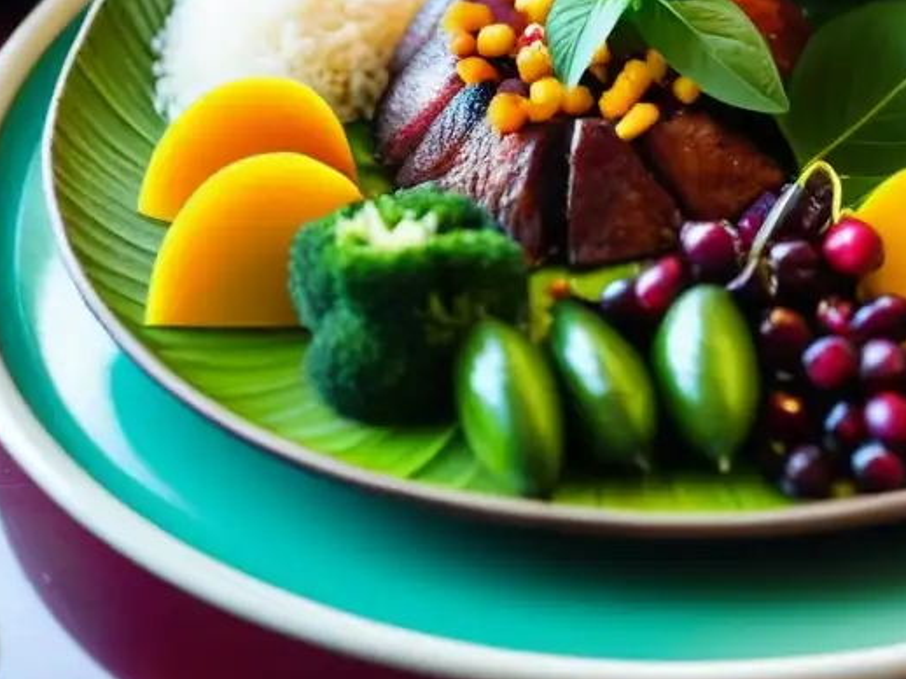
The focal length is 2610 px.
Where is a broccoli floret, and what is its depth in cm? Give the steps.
Position in the image: (399, 300)
Opposite edges: (326, 401), (473, 202)
Span in pixels = sqrt((473 - 326)^2 + (401 - 202)^2) = 247 px
Actual span ≈ 7.2 cm
Depth = focal length * actual span / span in pixels = 2610 * 7.2 / 247 = 76.1 cm
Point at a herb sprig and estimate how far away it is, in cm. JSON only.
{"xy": [665, 13], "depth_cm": 85.2}
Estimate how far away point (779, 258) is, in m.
0.778
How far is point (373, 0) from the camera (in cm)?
92.9
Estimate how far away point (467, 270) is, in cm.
76.1
